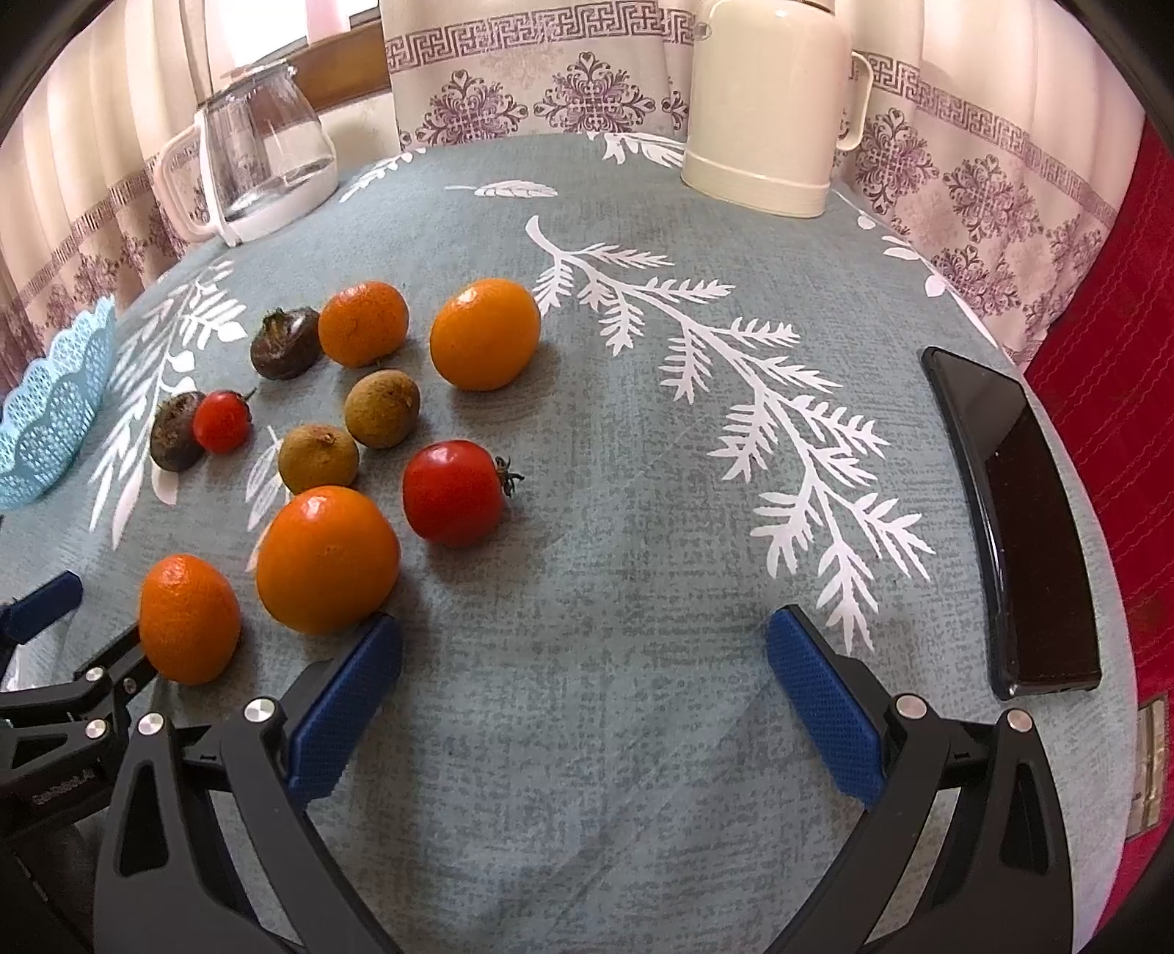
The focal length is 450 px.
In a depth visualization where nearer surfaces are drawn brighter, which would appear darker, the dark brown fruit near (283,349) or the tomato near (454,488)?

The dark brown fruit

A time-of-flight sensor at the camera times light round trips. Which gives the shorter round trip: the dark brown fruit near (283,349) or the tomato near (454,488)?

The tomato

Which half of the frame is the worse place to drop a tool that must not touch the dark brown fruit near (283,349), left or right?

Left

